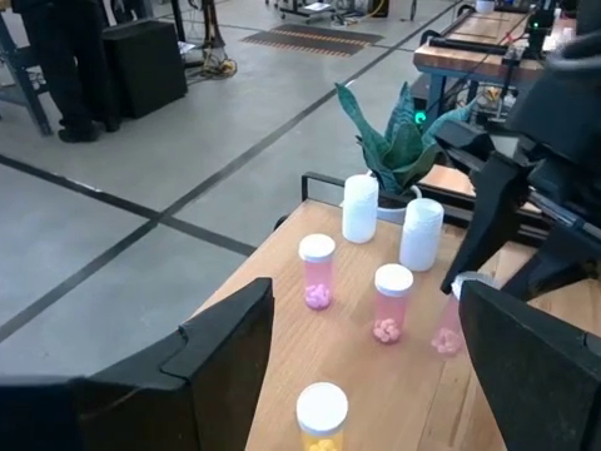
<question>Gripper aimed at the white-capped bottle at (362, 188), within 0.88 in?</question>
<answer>no</answer>
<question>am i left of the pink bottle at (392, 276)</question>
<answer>yes</answer>
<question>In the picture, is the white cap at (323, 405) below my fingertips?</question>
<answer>yes</answer>
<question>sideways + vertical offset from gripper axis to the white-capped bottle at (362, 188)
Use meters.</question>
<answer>right: 0.01 m, then down: 0.04 m</answer>
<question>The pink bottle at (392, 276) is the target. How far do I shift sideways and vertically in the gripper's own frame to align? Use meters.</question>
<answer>right: 0.03 m, then down: 0.07 m</answer>
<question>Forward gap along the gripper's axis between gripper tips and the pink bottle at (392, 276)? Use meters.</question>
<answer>0.16 m</answer>
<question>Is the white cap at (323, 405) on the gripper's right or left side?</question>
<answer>left</answer>
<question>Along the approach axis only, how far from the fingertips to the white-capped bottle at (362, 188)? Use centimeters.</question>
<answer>27 cm</answer>
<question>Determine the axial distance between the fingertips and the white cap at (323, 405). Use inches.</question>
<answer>3 in</answer>
